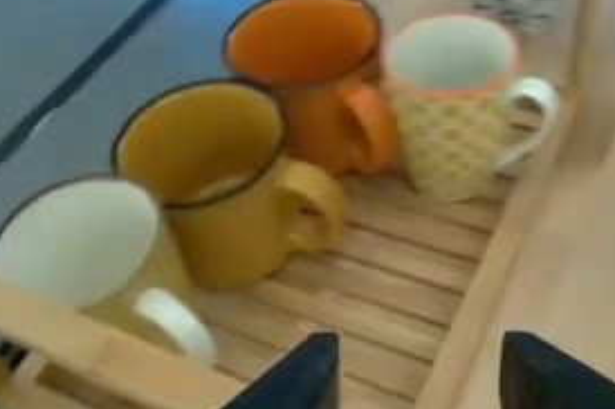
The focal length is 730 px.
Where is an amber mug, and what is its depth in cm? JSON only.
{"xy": [256, 205], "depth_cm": 44.0}
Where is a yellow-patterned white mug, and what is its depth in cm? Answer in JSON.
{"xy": [456, 86], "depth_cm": 48.3}
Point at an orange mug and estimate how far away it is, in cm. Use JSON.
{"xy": [301, 43], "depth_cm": 54.6}
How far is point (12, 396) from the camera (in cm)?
44.7
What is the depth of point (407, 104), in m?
0.460
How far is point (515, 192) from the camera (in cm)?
50.7
